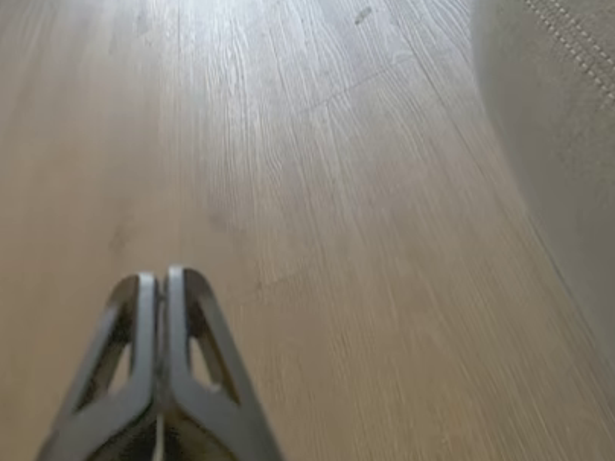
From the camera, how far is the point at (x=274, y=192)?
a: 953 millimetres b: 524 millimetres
a: 953 millimetres

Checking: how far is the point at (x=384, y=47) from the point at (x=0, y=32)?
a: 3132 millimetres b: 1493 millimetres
b: 1493 millimetres

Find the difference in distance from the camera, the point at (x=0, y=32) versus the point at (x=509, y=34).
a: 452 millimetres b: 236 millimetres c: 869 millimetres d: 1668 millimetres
d: 1668 millimetres

